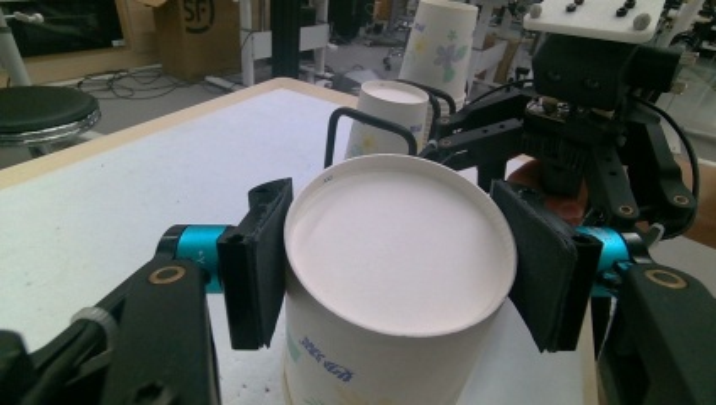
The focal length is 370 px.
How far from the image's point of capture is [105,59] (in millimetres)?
2253

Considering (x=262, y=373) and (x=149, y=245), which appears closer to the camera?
(x=262, y=373)

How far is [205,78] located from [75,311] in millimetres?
2399

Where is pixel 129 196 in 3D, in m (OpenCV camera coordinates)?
(-0.222, -0.006, 0.353)

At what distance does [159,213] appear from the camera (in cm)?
33.9

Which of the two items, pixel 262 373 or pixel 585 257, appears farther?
pixel 262 373

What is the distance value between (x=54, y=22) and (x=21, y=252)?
8.093 feet

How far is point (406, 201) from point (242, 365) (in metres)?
0.188

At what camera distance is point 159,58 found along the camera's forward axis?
8.229 feet

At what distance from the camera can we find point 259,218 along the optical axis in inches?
3.14

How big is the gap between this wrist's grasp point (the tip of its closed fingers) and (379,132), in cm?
17.0

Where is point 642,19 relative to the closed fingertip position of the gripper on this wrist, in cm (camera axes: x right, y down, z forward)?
(10.3, -8.0, 3.0)

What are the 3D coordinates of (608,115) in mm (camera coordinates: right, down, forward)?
(124, -43, 181)

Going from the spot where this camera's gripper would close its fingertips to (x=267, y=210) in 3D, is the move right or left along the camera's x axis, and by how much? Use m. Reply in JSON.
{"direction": "left", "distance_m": 0.030}

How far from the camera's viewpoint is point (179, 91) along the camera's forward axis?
2193 mm

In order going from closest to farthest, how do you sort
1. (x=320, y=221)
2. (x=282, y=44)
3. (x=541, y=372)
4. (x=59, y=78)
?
(x=320, y=221) < (x=541, y=372) < (x=282, y=44) < (x=59, y=78)

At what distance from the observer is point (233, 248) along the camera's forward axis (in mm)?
71

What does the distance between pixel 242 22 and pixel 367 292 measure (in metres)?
2.311

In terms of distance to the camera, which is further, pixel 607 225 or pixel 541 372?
pixel 541 372

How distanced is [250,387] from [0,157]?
5.323 feet

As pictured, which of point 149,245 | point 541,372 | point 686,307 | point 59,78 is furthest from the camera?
point 59,78

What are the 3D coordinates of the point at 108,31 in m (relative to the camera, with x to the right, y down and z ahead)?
(-1.537, -1.057, 2.241)

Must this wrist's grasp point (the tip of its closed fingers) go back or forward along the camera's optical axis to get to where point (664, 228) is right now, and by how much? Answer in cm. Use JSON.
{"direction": "forward", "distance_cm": 4.1}

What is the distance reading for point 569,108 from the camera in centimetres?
19.2

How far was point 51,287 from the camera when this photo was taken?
25.9cm

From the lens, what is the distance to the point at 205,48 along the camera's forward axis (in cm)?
230.9

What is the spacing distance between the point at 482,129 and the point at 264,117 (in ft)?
1.343
